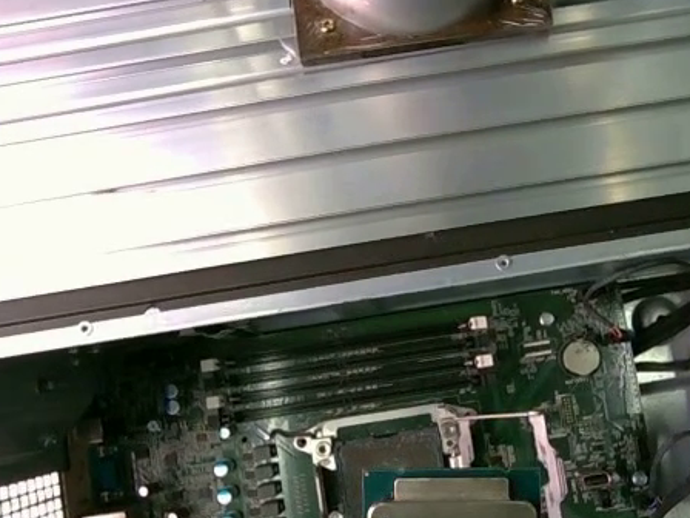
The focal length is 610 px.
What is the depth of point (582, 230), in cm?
19.6
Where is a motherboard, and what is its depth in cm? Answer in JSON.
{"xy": [244, 433], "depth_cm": 34.0}
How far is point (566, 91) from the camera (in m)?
0.379
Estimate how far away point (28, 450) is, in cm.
27.1
